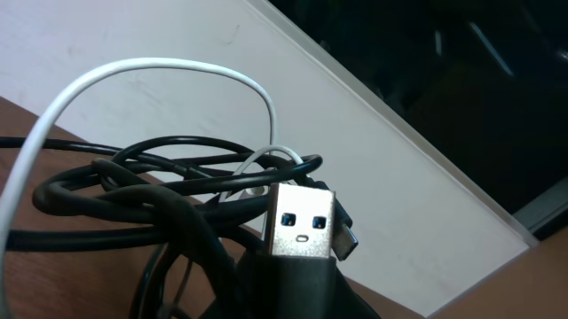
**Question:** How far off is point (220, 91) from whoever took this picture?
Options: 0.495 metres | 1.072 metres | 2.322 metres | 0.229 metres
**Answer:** 0.495 metres

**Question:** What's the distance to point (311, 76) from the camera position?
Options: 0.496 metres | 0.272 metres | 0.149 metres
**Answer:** 0.496 metres

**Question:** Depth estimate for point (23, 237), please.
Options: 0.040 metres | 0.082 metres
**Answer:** 0.082 metres

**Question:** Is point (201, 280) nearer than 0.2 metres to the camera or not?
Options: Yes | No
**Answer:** No

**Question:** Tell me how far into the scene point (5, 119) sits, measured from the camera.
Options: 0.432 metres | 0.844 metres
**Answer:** 0.432 metres

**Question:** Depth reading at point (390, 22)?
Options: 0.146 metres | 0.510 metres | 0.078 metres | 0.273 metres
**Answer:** 0.510 metres

